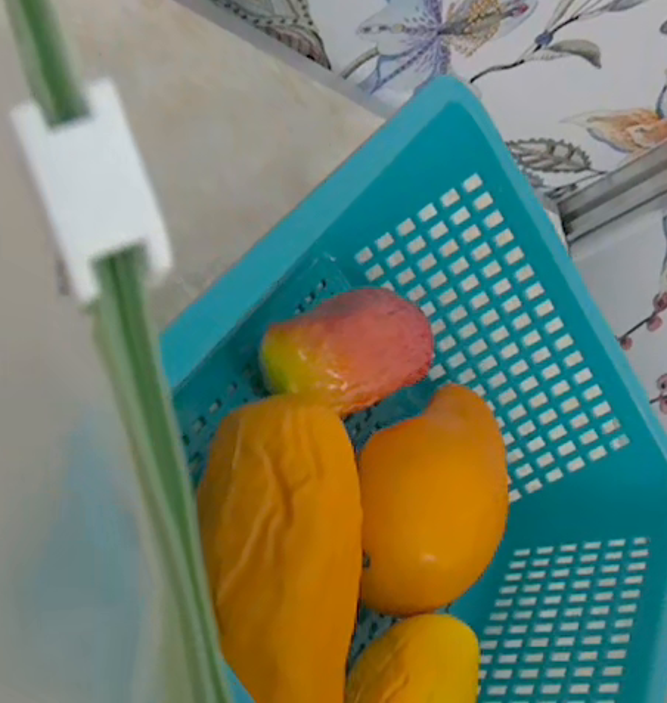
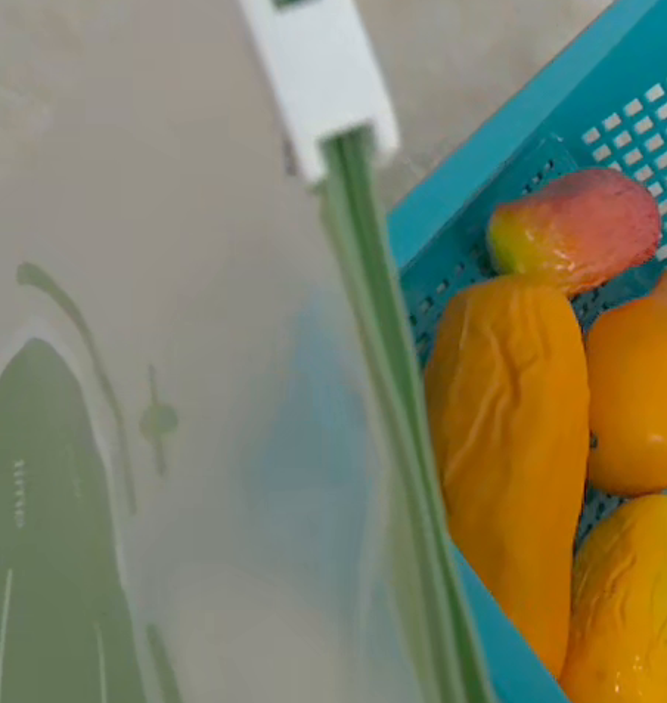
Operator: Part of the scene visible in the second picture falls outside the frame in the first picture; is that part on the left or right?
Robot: left
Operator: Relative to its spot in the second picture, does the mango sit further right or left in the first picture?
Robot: left
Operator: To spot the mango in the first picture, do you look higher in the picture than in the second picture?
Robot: no
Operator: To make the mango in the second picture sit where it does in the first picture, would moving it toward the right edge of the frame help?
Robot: no
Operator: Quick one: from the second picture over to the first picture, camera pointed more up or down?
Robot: up
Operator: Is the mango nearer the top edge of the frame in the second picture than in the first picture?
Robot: yes
